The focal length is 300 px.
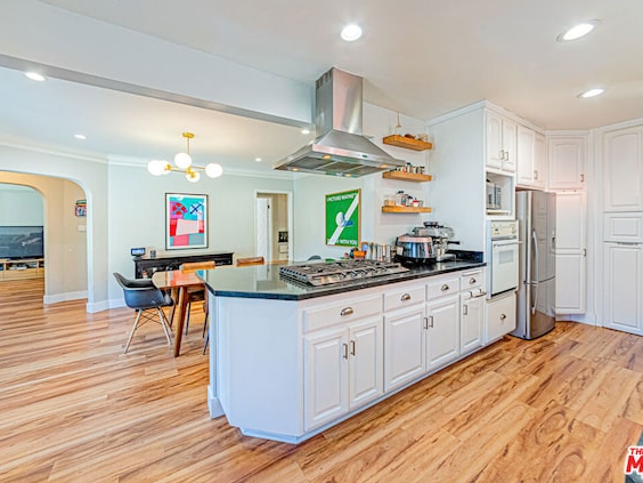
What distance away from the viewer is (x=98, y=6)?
62.0 inches

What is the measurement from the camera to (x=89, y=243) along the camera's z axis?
178 inches

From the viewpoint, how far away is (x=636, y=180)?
3491 mm

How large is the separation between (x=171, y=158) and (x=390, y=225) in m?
3.77

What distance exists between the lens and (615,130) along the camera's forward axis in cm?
360

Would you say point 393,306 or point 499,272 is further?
point 499,272

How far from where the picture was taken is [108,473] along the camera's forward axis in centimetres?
153

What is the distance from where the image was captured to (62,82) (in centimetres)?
233

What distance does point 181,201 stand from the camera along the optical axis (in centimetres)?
531

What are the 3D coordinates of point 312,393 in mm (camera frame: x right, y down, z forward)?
(-51, 863, 1716)

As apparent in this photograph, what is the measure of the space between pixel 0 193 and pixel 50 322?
5644 millimetres

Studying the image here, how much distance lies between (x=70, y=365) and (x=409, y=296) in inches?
120

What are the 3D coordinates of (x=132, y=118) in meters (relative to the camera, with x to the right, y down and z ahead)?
(-1.98, -1.29, 3.11)

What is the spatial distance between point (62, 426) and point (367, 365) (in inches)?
78.3

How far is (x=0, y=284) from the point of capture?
6407mm

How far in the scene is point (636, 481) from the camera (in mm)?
509

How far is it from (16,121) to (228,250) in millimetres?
3428

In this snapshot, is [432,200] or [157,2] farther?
[432,200]

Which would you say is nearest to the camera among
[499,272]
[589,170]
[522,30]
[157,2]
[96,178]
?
[157,2]

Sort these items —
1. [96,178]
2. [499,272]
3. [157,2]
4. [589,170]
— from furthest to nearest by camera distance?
[96,178] → [589,170] → [499,272] → [157,2]

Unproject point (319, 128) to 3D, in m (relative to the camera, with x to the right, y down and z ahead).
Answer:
(-0.02, -0.92, 2.46)

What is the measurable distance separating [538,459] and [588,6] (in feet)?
8.06

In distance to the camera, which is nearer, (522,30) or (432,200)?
(522,30)
